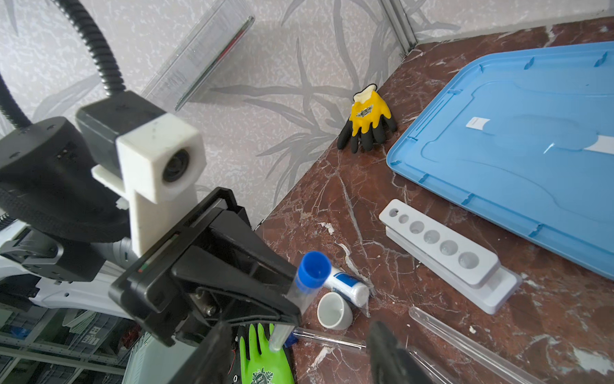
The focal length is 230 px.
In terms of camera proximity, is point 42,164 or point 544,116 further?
point 544,116

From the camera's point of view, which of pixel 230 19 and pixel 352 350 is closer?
pixel 352 350

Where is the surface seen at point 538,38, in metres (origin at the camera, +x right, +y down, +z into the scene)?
(0.368, -0.229, 0.395)

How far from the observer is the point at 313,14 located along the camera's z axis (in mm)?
594

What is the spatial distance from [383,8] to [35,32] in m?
0.779

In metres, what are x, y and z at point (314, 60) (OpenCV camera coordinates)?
(0.018, -0.331, 0.635)

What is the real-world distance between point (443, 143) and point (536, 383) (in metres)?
0.299

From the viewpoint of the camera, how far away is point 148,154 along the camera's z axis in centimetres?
9.5

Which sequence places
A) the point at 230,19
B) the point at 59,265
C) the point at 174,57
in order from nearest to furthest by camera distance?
the point at 59,265 < the point at 230,19 < the point at 174,57

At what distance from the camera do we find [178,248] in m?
0.144

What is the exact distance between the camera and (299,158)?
28.69 inches

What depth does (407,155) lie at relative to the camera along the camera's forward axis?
434mm

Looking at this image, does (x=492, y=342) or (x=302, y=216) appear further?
(x=302, y=216)

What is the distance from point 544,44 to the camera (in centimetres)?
38.1

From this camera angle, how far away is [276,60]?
60.5cm

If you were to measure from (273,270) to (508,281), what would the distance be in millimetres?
245

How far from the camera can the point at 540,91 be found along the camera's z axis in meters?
0.338

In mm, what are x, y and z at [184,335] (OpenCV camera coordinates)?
(-93, 102, 169)

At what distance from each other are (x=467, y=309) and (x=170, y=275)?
0.969ft

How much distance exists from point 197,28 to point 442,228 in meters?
0.555

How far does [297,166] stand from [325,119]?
0.519 ft

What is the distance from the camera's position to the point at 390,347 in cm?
7.6

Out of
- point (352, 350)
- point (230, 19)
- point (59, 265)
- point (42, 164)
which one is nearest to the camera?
point (42, 164)
